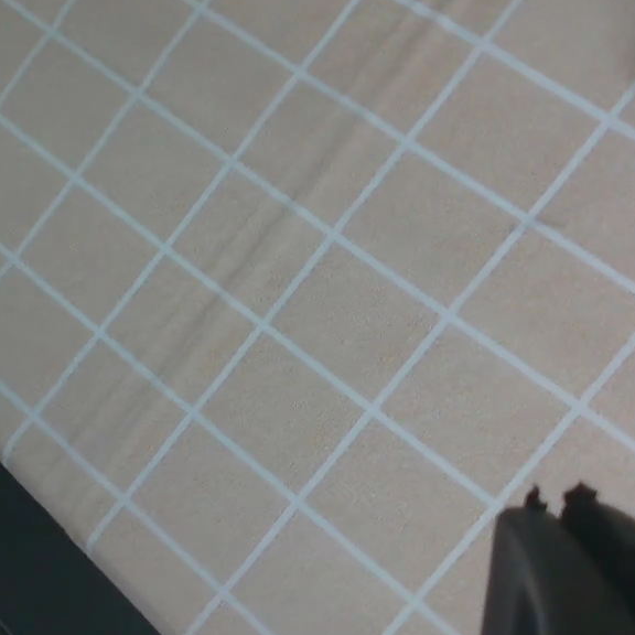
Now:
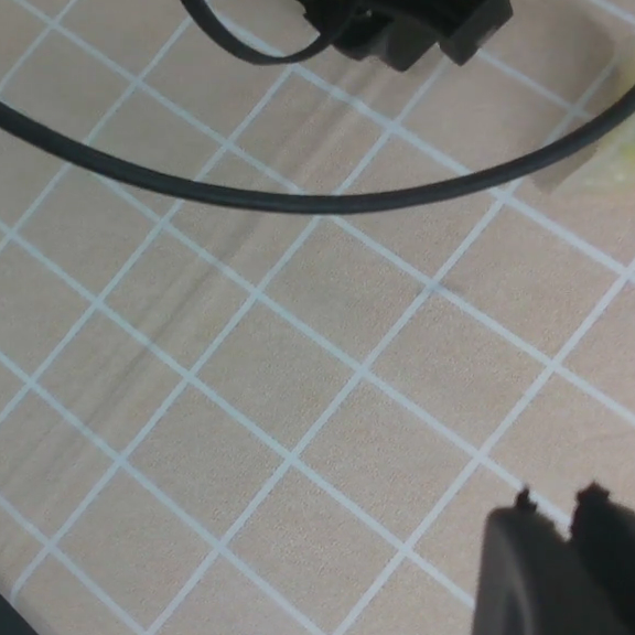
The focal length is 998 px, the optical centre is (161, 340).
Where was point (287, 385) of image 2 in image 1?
[367, 332]
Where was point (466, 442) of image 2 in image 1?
[565, 391]
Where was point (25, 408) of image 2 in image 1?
[95, 359]
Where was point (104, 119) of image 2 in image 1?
[166, 52]
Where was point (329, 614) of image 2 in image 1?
[413, 571]
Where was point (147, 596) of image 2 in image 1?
[223, 552]
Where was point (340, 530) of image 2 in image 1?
[425, 485]
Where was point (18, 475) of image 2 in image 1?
[89, 428]
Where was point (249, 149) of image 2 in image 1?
[323, 76]
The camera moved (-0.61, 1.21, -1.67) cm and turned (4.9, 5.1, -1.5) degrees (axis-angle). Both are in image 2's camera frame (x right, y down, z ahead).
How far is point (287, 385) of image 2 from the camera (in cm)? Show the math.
Match in image 1: (367, 332)
Lens distortion: small
Corrected for the turn = (367, 332) rotated by (-4.9, -5.1, 1.5) degrees = (275, 421)
Parallax in y = 421 - 385 = 36 px
Pixels from centre = 421 - 340 = 81 px
Depth = (focal length * move down - pixels from centre * move ahead) / parallax = (998 * 1.21 - 81 * (-1.67)) / 36 = (1207.58 - (-135.27)) / 36 = 1342.85 / 36 = 37.3 cm
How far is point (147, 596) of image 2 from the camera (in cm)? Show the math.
Match in image 1: (223, 552)
Lens distortion: small
Corrected for the turn = (223, 552) rotated by (-4.9, -5.1, 1.5) degrees = (128, 643)
Parallax in y = 643 - 596 = 47 px
Pixels from centre = 643 - 340 = 303 px
Depth = (focal length * move down - pixels from centre * move ahead) / parallax = (998 * 1.21 - 303 * (-1.67)) / 47 = (1207.58 - (-506.01)) / 47 = 1713.59 / 47 = 36.5 cm
